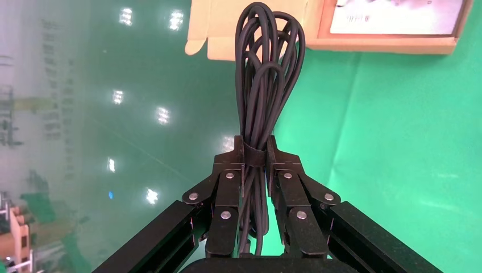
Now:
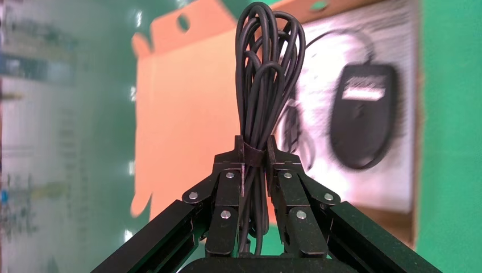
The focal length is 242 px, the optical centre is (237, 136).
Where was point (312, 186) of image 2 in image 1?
on the gripper
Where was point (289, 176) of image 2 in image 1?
on the gripper
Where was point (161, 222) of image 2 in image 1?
on the gripper
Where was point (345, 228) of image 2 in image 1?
on the gripper
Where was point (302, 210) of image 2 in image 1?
on the gripper
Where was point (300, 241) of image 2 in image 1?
on the gripper
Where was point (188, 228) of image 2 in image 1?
on the gripper
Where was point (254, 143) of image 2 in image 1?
on the gripper
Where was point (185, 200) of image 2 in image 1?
on the gripper
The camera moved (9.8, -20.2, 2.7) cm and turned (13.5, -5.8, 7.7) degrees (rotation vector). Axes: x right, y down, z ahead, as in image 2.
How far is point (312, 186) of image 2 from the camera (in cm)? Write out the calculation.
Same point in image 1: it moves with the camera, so can't triangulate
Depth ≈ 11.4 cm
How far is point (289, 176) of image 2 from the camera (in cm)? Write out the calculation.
Same point in image 1: it moves with the camera, so can't triangulate
Depth ≈ 11.8 cm
